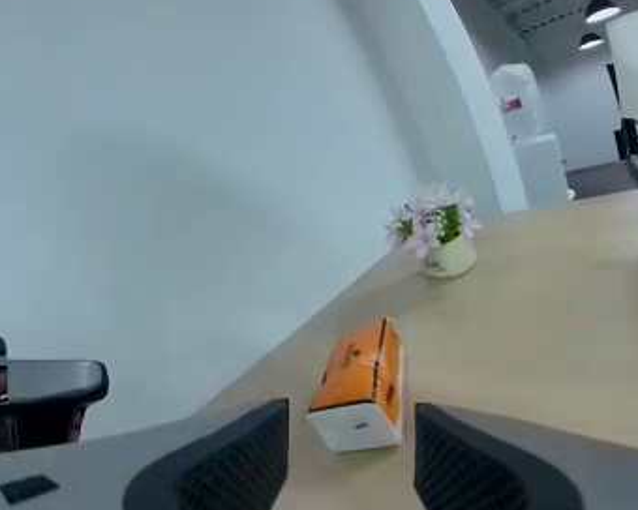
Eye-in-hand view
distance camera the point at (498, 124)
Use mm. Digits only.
1194
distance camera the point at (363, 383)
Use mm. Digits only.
289
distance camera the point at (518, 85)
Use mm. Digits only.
1252
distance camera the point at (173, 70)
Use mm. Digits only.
579
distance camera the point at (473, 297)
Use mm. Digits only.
460
